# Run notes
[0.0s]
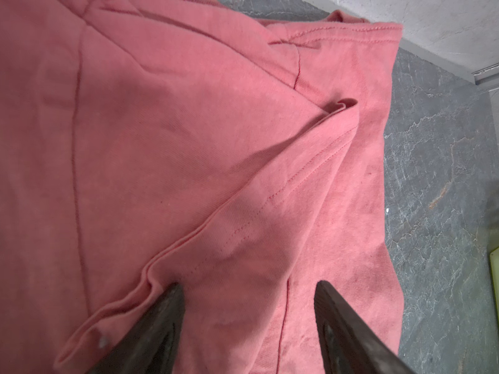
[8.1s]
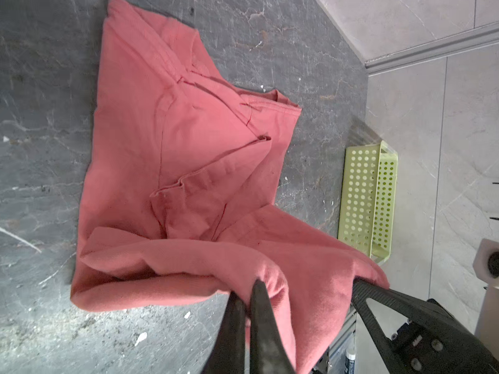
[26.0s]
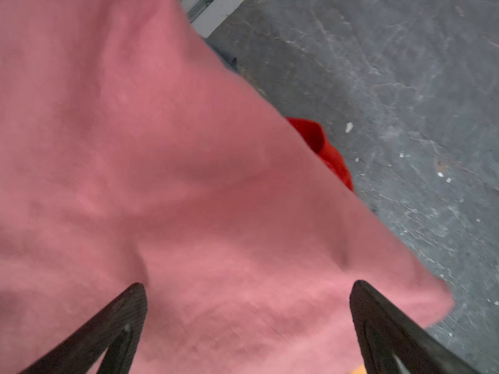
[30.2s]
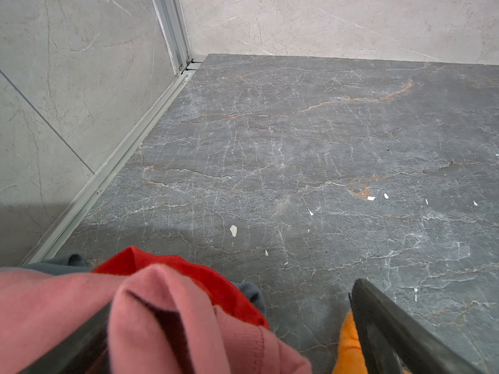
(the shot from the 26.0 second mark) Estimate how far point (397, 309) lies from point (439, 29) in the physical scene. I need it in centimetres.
29.1 cm
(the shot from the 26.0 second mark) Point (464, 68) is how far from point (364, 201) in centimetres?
17.9 cm
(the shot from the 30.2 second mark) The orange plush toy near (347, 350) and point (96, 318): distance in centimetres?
12.8 cm
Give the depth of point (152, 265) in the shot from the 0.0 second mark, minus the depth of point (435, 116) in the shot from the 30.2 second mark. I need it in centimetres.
-17.1 cm
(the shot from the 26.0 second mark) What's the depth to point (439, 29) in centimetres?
22.0 cm
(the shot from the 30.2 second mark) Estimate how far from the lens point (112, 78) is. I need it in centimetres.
29.5 cm
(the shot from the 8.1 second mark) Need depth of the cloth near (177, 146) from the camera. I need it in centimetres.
23.2 cm
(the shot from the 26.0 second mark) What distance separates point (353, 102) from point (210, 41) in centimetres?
15.6 cm
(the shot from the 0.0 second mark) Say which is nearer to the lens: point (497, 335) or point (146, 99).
Point (146, 99)
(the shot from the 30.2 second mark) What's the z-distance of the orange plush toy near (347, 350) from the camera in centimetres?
12.4 cm
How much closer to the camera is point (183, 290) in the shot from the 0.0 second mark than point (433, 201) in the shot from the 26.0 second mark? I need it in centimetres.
16.1 cm
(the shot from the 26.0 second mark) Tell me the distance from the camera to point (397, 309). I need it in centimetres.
7.3 cm
